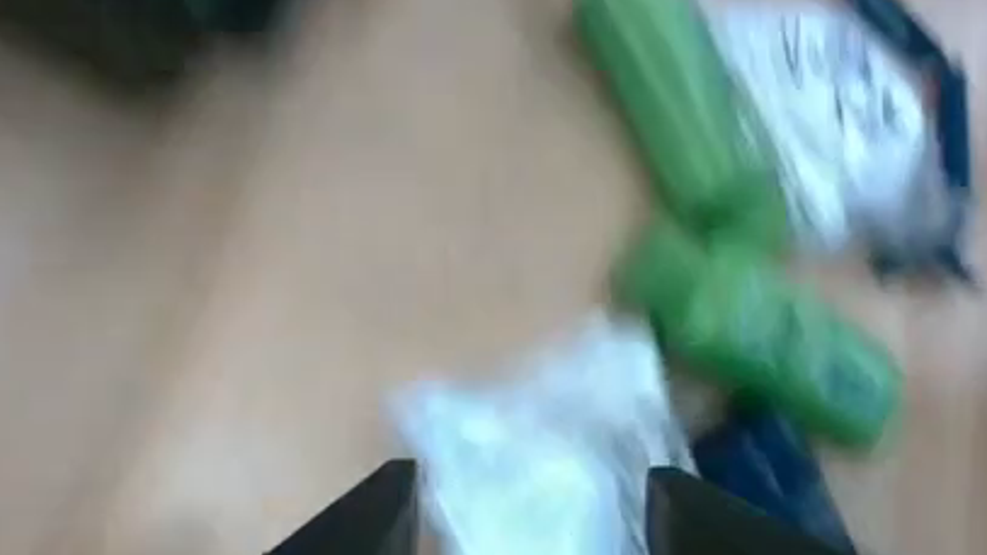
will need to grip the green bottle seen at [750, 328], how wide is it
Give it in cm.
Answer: 3.3
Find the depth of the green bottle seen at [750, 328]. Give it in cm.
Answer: 20.8
